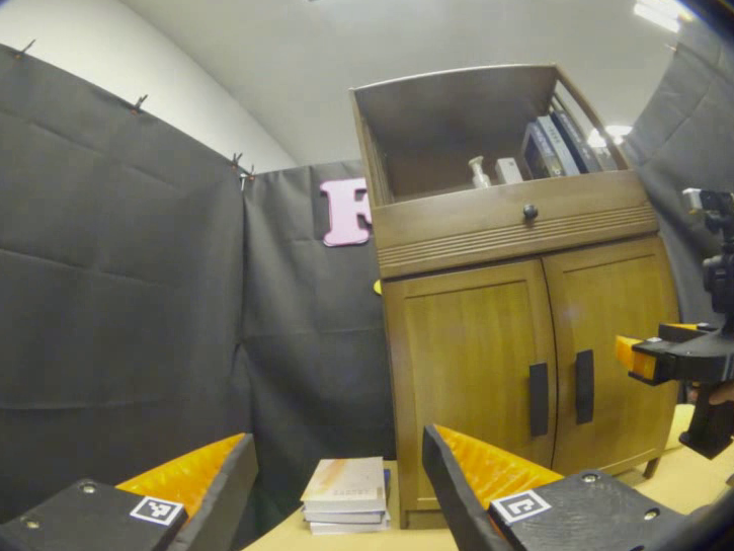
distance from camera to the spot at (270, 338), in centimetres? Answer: ~102.7cm
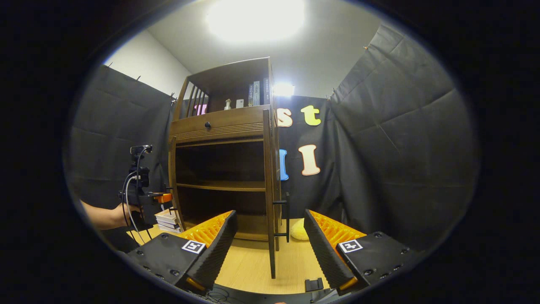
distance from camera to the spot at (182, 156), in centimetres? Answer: ~68.7cm
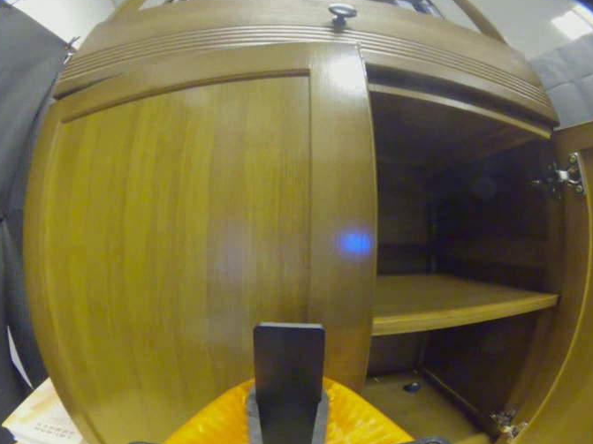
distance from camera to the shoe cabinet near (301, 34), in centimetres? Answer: ~19.9cm
